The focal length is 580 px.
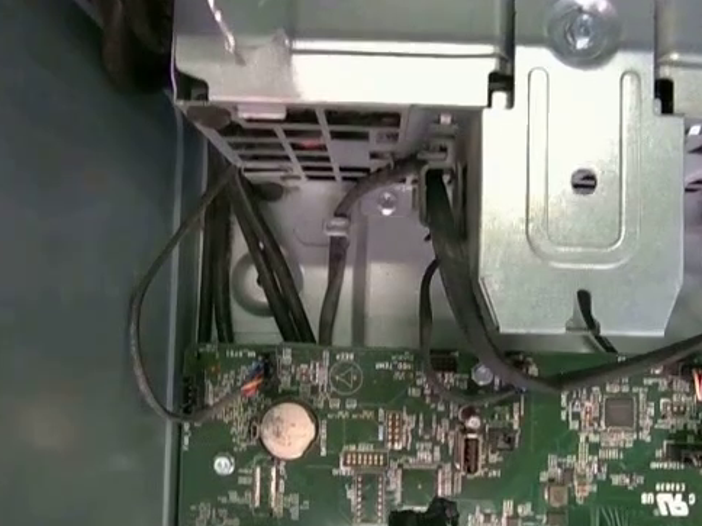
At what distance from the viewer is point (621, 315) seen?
0.131 m

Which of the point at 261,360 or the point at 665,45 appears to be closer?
the point at 665,45

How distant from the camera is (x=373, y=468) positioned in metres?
0.210

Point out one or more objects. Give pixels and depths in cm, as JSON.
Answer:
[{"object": "metal bracket", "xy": [583, 155], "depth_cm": 13.4}, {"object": "round coin battery", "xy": [286, 429], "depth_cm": 20.7}]

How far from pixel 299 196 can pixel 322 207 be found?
0.011 meters

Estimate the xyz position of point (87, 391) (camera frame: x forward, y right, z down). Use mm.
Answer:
(152, -69, 34)

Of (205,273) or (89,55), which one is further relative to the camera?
(205,273)

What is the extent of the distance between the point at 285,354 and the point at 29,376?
0.327 ft

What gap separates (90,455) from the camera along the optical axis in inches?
6.07

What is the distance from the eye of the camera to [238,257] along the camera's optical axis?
0.235 meters

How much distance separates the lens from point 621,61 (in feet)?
0.445

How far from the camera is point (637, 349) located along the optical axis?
222 millimetres

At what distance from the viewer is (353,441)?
211 mm

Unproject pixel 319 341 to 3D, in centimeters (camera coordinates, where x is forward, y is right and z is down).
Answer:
(22.6, -1.2, 3.1)

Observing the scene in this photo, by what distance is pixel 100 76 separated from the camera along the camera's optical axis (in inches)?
6.26

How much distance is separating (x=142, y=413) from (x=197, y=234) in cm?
7.6

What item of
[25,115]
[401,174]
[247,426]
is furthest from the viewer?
[247,426]
